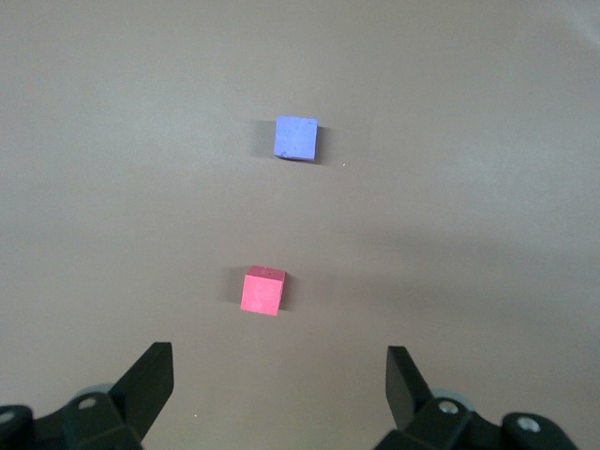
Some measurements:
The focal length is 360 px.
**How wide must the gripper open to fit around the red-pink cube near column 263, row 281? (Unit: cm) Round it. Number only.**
6

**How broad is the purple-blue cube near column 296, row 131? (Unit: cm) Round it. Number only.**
6

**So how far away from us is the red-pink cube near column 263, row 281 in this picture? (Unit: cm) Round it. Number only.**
57

